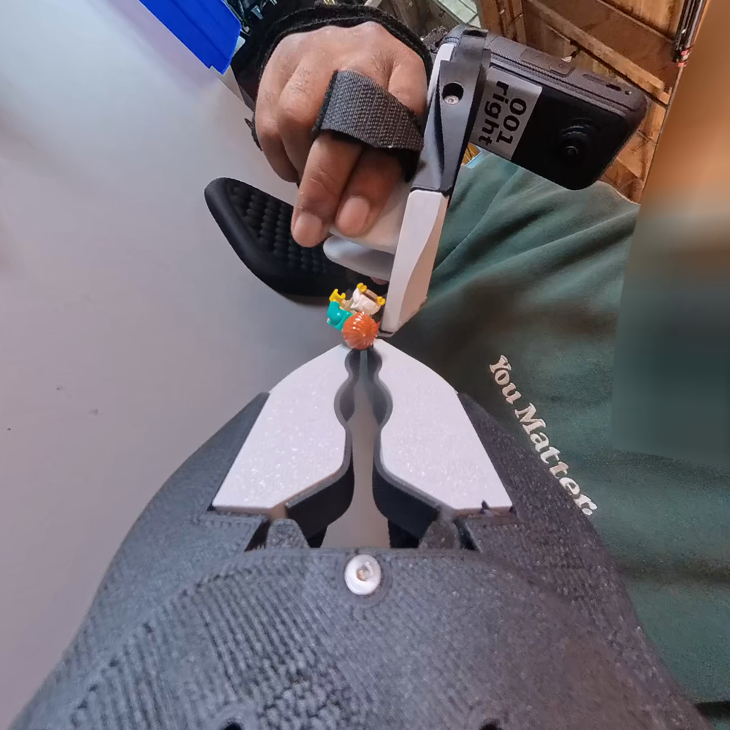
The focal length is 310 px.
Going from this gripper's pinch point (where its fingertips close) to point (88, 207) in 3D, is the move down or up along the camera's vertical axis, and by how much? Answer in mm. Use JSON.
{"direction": "up", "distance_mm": 80}

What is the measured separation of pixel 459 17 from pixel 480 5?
1.117 ft

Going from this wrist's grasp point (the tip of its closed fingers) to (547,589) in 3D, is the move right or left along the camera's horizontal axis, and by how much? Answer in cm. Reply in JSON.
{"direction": "right", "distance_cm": 3.1}

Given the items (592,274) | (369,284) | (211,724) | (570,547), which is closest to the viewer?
(211,724)

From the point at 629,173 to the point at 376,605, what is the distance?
5537 millimetres

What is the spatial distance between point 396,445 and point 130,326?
0.154m

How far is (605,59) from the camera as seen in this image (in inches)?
133.78

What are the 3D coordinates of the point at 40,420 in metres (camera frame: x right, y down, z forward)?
(-0.117, 0.020, 0.111)

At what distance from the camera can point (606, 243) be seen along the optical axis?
258 mm

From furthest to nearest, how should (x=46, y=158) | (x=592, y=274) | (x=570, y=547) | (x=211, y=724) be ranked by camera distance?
1. (x=592, y=274)
2. (x=46, y=158)
3. (x=570, y=547)
4. (x=211, y=724)

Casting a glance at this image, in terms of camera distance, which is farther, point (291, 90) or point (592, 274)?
point (592, 274)

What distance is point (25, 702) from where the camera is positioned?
3.14 inches

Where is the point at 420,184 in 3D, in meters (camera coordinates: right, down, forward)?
(0.022, -0.071, 0.120)

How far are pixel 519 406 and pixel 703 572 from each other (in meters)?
0.128

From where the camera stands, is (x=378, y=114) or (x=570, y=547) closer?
(x=570, y=547)

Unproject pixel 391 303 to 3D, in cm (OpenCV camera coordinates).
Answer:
(1.1, -2.5, 12.6)

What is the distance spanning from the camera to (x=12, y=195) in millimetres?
143

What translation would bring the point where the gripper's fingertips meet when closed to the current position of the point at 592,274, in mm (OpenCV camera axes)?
(188, -66, 109)

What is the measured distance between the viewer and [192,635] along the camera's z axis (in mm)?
43

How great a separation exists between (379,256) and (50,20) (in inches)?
12.73

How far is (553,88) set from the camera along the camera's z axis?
150 millimetres

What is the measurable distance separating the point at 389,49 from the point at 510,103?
0.227 feet

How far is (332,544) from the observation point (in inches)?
7.20

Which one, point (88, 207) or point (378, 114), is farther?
point (88, 207)

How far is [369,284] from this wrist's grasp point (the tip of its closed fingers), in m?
0.220

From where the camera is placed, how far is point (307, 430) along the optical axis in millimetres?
82

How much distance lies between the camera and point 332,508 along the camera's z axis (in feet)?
0.239
